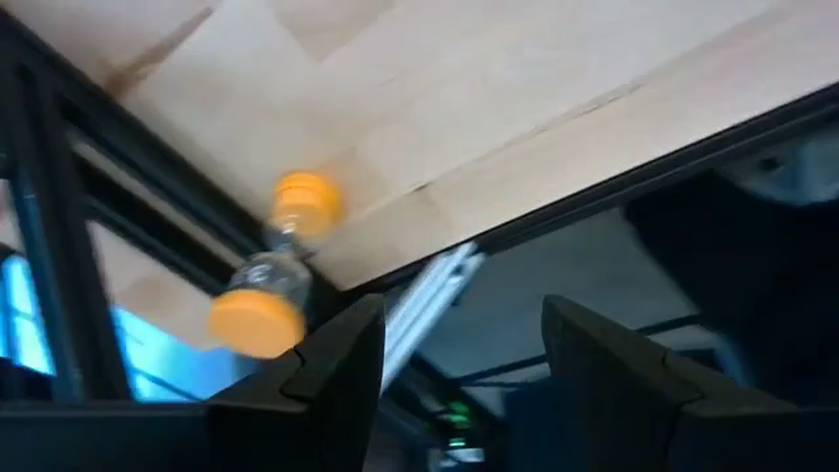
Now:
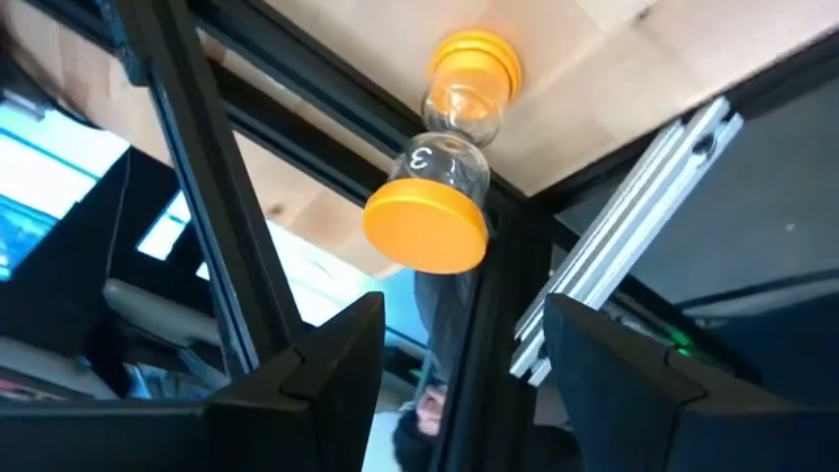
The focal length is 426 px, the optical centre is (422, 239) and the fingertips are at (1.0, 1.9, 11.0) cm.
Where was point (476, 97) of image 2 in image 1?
[306, 224]
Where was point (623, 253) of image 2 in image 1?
[408, 339]
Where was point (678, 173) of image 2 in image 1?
[441, 287]
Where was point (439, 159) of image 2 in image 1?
[273, 275]
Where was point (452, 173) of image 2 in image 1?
[283, 286]
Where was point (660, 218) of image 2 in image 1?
[429, 316]
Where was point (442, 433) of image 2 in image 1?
out of view
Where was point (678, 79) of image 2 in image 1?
[443, 227]
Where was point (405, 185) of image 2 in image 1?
[244, 295]
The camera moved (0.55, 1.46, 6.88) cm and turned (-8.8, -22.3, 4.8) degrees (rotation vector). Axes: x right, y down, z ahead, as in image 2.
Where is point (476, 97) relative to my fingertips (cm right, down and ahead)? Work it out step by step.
Same point in image 1: (306, 224)
Lens distortion: small
With the camera's turn undone = (306, 224) rotated by (8.8, 22.3, -4.8) degrees = (471, 161)
Parallax in y = 161 - 97 = 64 px
Pixels from centre = 161 - 239 = -78 px
Depth = (focal length * move down - pixels from centre * move ahead) / parallax = (426 * 1.46 - (-78) * 6.88) / 64 = (621.96 - (-536.64)) / 64 = 1158.6 / 64 = 18.1 cm
Right of the camera = (x - centre x) * depth / focal length = (476 - 422) * 18.1 / 426 = 2.3 cm
Down from the camera = (y - centre y) * depth / focal length = (97 - 239) * 18.1 / 426 = -6.0 cm
Offset = (right, down, depth) - fingertips = (2.3, -6.0, 18.1) - (1.0, 1.9, 11.0) = (1.3, -7.9, 7.1) cm
Between the fingers? no
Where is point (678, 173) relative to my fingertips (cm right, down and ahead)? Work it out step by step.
Same point in image 1: (441, 287)
Lens distortion: small
With the camera's turn undone = (441, 287) rotated by (8.8, 22.3, -4.8) degrees = (620, 213)
Parallax in x = 620 - 678 = -58 px
Pixels from centre = 620 - 422 = 198 px
Depth = (focal length * move right - pixels from centre * move ahead) / parallax = (426 * 0.55 - 198 * 6.88) / (-58) = (234.3 - 1362.24) / (-58) = -1127.94 / (-58) = 19.4 cm
Right of the camera: about 11.8 cm
Down from the camera: about -3.0 cm
Offset = (right, down, depth) - fingertips = (11.8, -3.0, 19.4) - (1.0, 1.9, 11.0) = (10.8, -4.9, 8.4) cm
Between the fingers? no
